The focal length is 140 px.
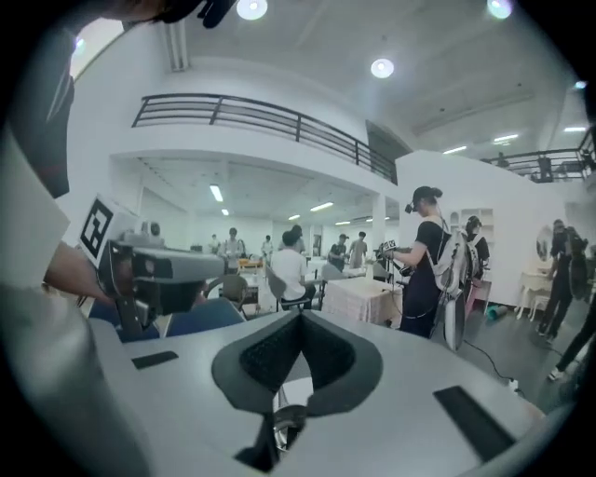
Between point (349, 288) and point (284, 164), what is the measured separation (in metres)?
2.123

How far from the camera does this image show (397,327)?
146.1cm

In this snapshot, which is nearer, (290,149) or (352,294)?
(352,294)

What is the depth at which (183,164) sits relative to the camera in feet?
7.229

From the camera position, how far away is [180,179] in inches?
107.35

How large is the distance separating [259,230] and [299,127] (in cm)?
502.7

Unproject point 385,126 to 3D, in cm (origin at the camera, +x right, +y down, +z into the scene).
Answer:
(280.0, -380.1, 348.1)

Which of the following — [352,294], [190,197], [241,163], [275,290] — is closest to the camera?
[352,294]

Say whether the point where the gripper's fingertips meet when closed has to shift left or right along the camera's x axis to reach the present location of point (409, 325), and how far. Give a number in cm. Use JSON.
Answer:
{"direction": "right", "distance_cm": 86.1}

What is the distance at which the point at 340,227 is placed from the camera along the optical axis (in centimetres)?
703.4

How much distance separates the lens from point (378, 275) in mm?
2547

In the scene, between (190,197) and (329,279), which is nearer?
(329,279)

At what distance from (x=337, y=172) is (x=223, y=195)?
11.207 feet

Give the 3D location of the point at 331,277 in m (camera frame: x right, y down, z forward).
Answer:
(0.467, 0.561, 2.095)

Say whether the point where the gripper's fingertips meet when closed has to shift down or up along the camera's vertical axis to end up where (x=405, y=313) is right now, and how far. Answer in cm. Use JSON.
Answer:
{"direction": "down", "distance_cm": 53.5}

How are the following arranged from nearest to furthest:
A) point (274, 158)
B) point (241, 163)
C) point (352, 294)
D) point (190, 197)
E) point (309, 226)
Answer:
point (352, 294)
point (274, 158)
point (241, 163)
point (190, 197)
point (309, 226)

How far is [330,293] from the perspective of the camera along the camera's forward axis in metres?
1.697

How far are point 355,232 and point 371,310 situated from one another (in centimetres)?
622.6

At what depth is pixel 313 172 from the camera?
2.468 m

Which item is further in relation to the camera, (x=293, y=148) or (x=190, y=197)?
(x=190, y=197)

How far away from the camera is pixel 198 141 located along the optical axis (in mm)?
1528

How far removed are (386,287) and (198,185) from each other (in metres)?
4.651

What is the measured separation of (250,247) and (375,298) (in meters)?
6.187

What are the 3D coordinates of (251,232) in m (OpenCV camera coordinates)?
(-2.337, -0.393, 6.525)

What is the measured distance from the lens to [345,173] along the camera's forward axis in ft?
8.636

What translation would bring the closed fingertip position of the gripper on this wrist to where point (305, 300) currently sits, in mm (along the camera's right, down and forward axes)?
(77, 744, 1682)

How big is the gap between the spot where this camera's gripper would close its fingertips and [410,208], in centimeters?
137.4
